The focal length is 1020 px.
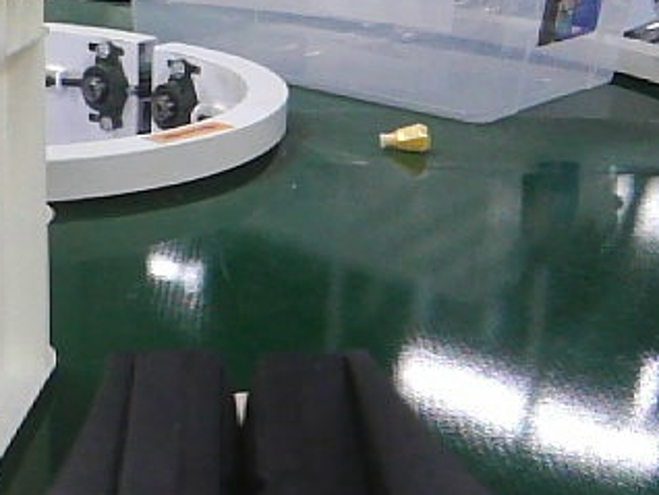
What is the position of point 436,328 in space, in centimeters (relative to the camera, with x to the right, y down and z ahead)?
(5.9, 4.4, 58.5)

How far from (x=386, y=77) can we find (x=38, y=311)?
2.302 feet

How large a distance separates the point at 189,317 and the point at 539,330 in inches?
7.66

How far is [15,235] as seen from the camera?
43.9cm

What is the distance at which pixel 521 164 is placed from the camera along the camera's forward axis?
0.896 meters

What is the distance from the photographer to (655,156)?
948 millimetres

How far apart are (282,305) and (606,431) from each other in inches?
7.36

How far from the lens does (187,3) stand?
1.250 meters

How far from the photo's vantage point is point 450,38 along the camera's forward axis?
103.6 centimetres

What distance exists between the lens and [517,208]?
784 millimetres

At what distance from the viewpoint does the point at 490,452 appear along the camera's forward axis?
1.565ft

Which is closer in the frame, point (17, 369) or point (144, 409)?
point (144, 409)

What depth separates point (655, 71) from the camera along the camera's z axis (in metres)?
1.230

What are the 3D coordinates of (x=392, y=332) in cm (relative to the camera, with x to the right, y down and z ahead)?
(3.4, 4.6, 57.4)

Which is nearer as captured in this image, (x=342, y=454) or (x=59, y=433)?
(x=342, y=454)

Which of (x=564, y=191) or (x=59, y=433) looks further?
(x=564, y=191)

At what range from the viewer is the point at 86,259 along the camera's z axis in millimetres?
629

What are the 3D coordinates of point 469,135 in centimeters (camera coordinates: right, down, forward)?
(13.1, -10.5, 97.3)

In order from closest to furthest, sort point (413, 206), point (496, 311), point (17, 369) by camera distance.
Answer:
1. point (17, 369)
2. point (496, 311)
3. point (413, 206)

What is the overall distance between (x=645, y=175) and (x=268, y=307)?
0.432m

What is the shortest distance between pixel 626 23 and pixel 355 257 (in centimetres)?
71.4

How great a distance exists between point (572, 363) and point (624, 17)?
772 millimetres

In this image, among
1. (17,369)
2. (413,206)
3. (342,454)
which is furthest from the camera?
(413,206)
